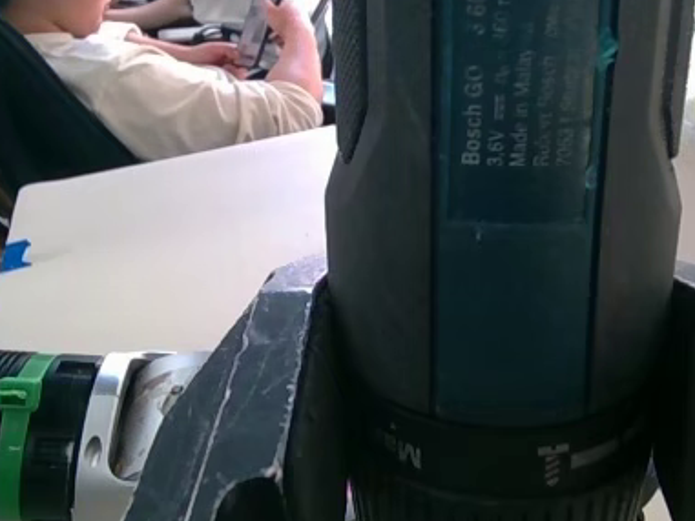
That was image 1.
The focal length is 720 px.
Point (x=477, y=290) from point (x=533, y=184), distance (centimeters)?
1.1 centimeters.
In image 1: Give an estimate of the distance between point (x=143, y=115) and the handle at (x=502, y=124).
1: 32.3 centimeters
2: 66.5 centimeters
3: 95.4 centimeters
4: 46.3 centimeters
3
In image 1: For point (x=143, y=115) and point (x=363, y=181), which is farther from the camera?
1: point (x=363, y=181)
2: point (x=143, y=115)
2
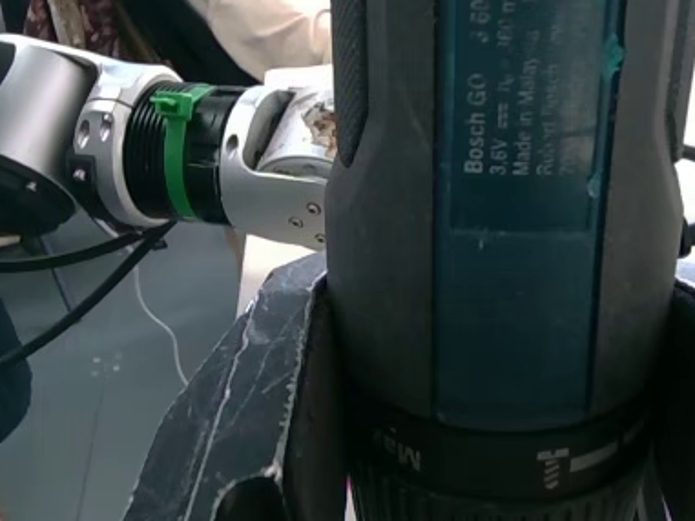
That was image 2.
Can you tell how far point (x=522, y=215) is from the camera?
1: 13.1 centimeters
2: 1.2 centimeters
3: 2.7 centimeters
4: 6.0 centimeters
4
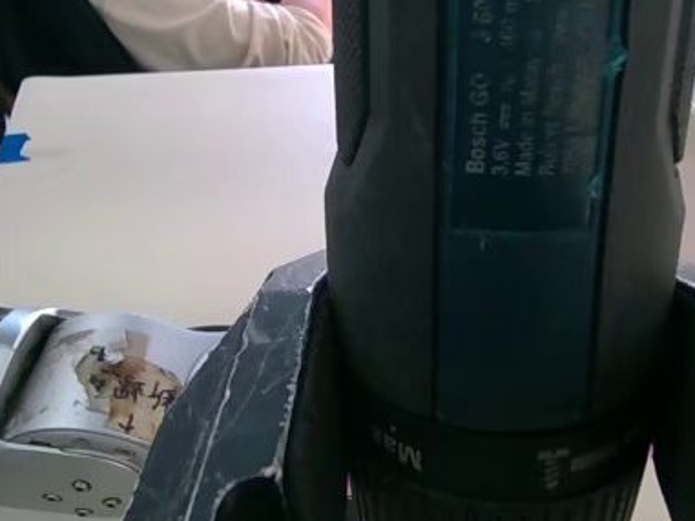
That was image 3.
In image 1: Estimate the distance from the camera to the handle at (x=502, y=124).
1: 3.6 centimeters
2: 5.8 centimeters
2
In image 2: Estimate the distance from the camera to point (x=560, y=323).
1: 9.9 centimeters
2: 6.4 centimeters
2
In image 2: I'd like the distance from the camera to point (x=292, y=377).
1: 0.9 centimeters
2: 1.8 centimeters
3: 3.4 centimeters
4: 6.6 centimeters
4
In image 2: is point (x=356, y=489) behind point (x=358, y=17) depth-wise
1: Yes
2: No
1
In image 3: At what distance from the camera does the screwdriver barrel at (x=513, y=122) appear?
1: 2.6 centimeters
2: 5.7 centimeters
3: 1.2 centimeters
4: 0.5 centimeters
2
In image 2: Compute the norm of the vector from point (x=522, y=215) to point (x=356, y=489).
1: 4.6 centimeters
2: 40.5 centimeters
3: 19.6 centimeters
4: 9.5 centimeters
1
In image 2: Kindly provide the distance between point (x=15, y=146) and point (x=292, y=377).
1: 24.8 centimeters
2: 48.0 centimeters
1
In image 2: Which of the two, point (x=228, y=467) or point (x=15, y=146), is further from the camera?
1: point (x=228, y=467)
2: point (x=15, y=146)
2
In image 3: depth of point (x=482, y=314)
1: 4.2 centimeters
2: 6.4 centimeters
2
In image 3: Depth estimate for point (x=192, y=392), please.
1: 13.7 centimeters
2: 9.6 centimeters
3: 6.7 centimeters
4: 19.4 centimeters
3
